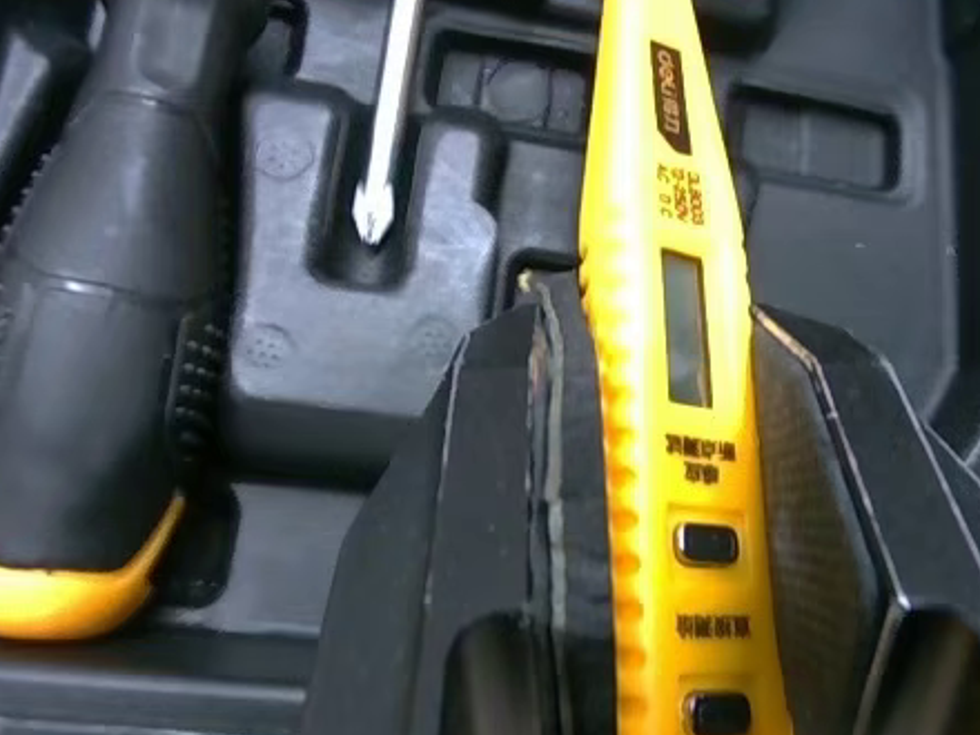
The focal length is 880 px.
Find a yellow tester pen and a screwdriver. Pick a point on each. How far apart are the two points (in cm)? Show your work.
Yellow tester pen: pixel (704, 727), depth ~ 7.4 cm
Screwdriver: pixel (96, 319), depth ~ 8.9 cm
Difference across the image ~ 7.0 cm
Depth difference = 8.9 - 7.4 = 1.5 cm
Distance = sqrt(difference across the image**2 + depth difference**2) = sqrt(7.0**2 + 1.5**2) = 7.2 cm
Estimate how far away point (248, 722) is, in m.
0.08
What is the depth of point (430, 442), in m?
0.07
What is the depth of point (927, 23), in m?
0.13
